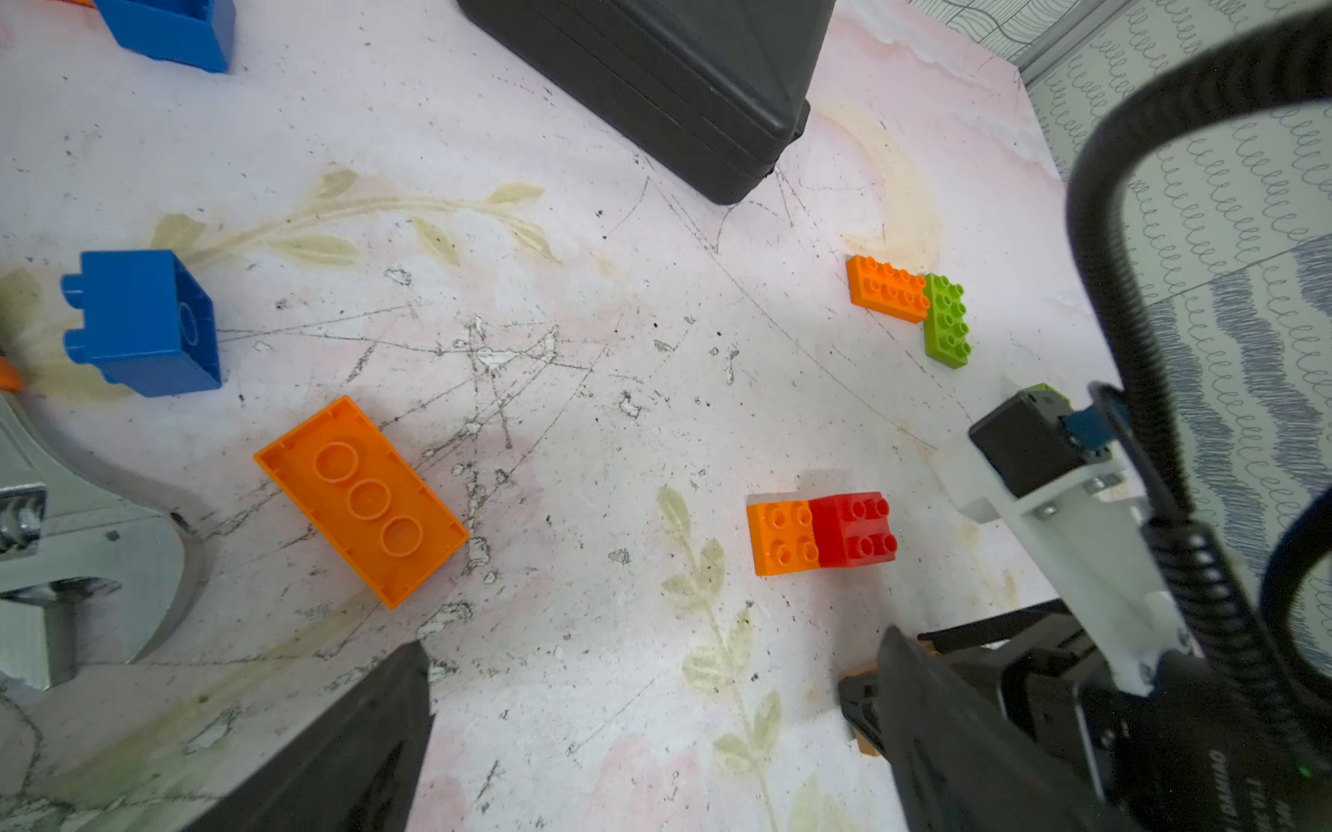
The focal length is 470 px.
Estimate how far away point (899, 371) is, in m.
0.32
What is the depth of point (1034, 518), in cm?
16.6
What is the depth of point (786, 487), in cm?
24.9
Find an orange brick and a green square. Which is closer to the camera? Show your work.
Orange brick: pixel (395, 532), depth: about 15.8 cm
Green square: pixel (945, 327), depth: about 33.5 cm
Comparison: 15.8 < 33.5
Closer: orange brick
